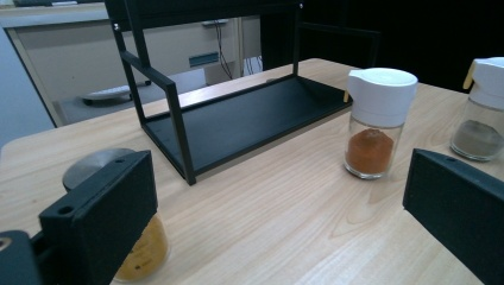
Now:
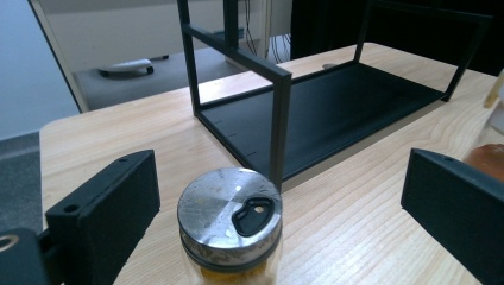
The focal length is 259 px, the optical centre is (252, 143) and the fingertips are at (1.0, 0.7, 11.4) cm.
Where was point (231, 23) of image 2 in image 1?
[141, 49]
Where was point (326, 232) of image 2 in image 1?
[225, 207]
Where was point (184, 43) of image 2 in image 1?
[125, 68]
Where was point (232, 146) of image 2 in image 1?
[165, 149]
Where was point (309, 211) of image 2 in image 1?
[216, 194]
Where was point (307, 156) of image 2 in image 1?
[224, 152]
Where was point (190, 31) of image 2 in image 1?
[126, 58]
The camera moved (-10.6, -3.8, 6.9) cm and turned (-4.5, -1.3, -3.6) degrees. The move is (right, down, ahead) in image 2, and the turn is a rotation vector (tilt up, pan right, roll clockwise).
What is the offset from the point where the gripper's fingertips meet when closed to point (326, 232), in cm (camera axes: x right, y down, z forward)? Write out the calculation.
In image 1: (225, 207)
Lens distortion: small
Corrected for the turn = (225, 207) rotated by (4.5, 1.3, 3.6) degrees = (228, 184)
Shift in x = 228 − 326 = -98 px
Pixels from centre = 228 − 252 = -24 px
Depth = (focal length × move right − pixels from centre × move ahead) / shift = (259 × (-10.6) − (-24) × 6.9) / (-98) = (-2745.4 − (-165.6)) / (-98) = -2579.8 / (-98) = 26.3 cm
Right of the camera = (x − centre x) × depth / focal length = (326 − 252) × 26.3 / 259 = 7.5 cm
Down from the camera = (y − centre y) × depth / focal length = (232 − 143) × 26.3 / 259 = 9.0 cm
From the fingertips = (right, down, depth) − fingertips = (7.5, 9.0, 26.3) − (1.0, 0.7, 11.4) = (6.5, 8.3, 14.9) cm
Between the fingers? no
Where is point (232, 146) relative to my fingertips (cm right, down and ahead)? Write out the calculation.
In image 1: (165, 149)
Lens distortion: small
Corrected for the turn = (165, 149) rotated by (4.5, 1.3, 3.6) degrees = (172, 123)
Shift in x = 172 − 232 = -60 px
Pixels from centre = 172 − 252 = -80 px
Depth = (focal length × move right − pixels from centre × move ahead) / shift = (259 × (-10.6) − (-80) × 6.9) / (-60) = (-2745.4 − (-552)) / (-60) = -2193.4 / (-60) = 36.6 cm
Right of the camera = (x − centre x) × depth / focal length = (232 − 252) × 36.6 / 259 = -2.8 cm
Down from the camera = (y − centre y) × depth / focal length = (146 − 143) × 36.6 / 259 = 0.4 cm
From the fingertips = (right, down, depth) − fingertips = (-2.8, 0.4, 36.6) − (1.0, 0.7, 11.4) = (-3.8, -0.3, 25.2) cm
Between the fingers? no
